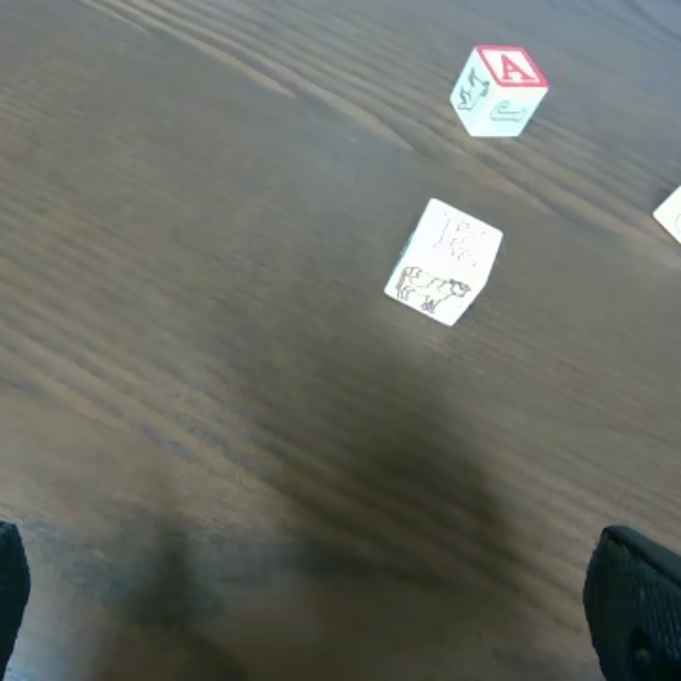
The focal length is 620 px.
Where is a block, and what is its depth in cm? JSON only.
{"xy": [500, 87], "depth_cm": 28.0}
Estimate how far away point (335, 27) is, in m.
0.326
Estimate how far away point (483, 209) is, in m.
0.279
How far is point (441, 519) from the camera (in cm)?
20.0
